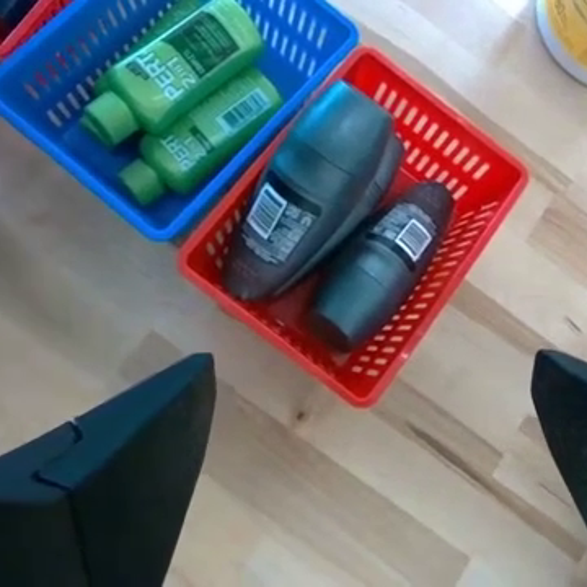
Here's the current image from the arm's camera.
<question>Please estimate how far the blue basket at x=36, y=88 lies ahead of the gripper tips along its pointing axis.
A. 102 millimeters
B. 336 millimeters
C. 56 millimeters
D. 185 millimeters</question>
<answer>D</answer>
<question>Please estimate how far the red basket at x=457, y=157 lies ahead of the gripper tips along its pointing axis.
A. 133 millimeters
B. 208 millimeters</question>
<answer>B</answer>
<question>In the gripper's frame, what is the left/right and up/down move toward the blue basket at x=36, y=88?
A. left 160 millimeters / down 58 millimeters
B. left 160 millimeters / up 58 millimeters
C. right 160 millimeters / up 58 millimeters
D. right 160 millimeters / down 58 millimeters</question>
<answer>B</answer>
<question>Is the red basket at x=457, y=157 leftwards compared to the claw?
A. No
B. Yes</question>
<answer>A</answer>
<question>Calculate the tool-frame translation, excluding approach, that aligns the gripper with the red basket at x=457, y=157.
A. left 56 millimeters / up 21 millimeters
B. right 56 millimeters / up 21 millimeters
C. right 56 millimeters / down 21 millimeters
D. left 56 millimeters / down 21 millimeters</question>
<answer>B</answer>
